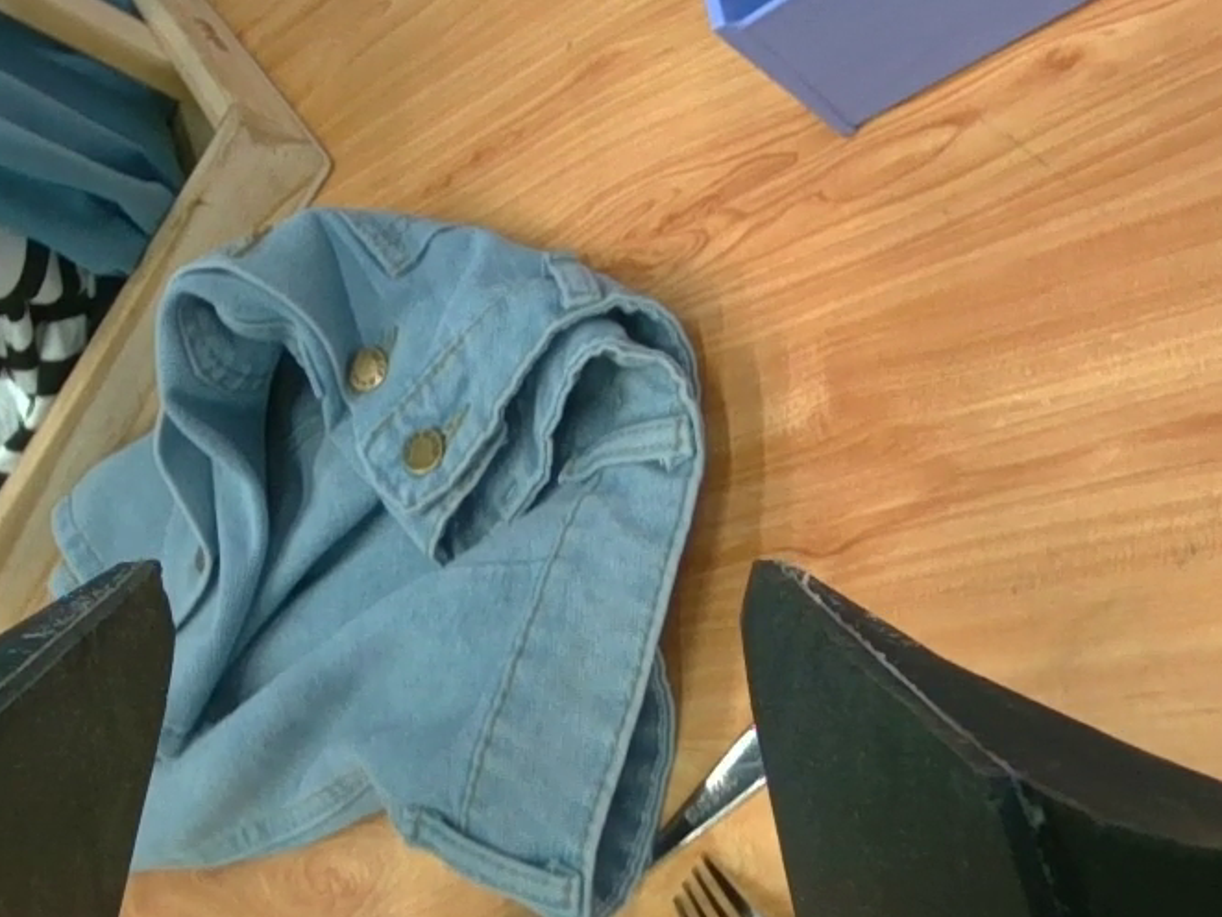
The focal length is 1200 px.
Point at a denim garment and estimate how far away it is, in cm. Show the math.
Pixel: (402, 490)
Endpoints: (335, 828), (422, 220)
Size in pixels = √((422 − 335)² + (828 − 220)²) = 614 px
Real size ≈ 22.6 cm
Depth = focal length × real size / size in pixels = 1200 × 22.6 / 614 = 44.2 cm
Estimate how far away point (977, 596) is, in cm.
30.5
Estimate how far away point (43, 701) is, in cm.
10.4
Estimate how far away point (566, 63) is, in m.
0.464
